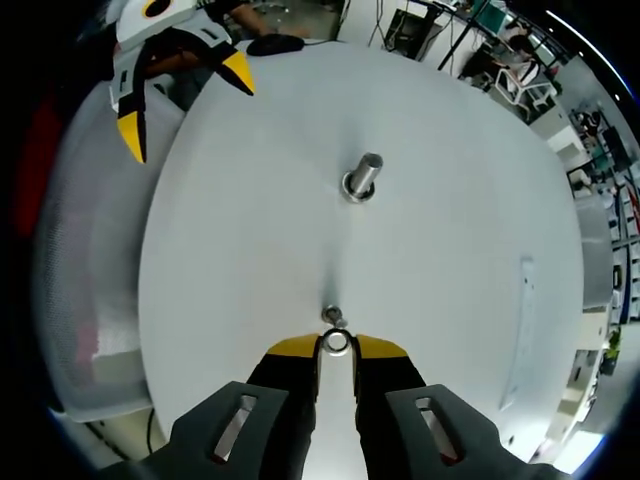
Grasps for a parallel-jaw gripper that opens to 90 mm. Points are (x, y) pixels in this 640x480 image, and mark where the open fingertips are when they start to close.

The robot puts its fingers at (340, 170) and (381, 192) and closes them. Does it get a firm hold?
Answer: Yes

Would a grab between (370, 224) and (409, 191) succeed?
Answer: No

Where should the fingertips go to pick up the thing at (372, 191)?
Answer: [[336, 158], [389, 198]]

